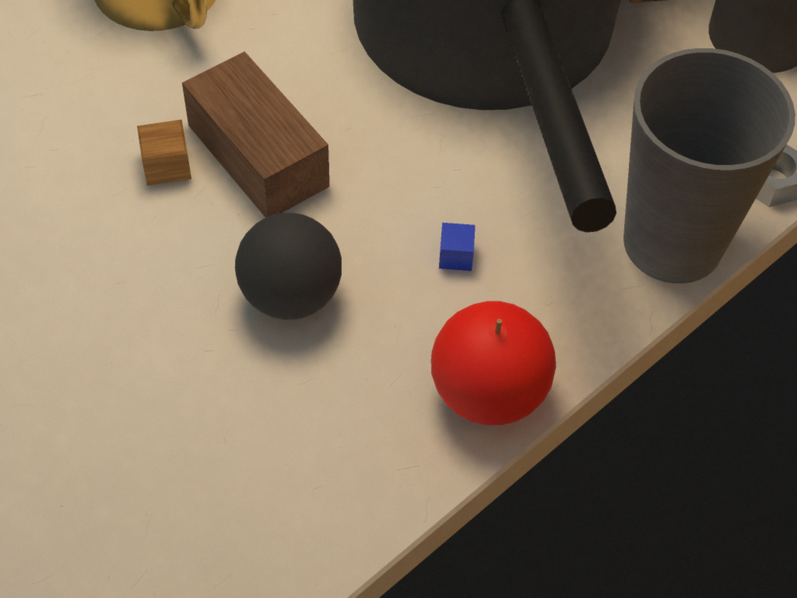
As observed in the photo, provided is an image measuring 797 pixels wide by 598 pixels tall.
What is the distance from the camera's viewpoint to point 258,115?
31.88 inches

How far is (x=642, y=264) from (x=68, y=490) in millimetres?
330

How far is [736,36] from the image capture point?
2.865 ft

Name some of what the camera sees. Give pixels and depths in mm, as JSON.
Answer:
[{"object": "cup", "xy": [705, 128], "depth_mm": 777}]

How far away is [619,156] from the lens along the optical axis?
847mm

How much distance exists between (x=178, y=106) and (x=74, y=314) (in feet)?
0.51

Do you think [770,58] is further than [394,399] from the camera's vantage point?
Yes

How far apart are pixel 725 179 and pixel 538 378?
0.13 meters

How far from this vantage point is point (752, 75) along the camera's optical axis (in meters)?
0.74

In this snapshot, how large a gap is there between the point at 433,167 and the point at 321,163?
0.232ft

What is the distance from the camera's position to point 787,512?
1.60 m

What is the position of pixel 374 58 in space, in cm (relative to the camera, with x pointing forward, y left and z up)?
(88.0, 1.5, 14.7)

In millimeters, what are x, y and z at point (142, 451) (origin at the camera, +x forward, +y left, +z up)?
(733, 131, -77)

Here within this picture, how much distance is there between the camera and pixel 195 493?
72.1 centimetres

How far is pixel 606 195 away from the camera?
67.5 cm

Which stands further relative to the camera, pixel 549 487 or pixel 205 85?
pixel 549 487

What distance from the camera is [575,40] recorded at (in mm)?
836
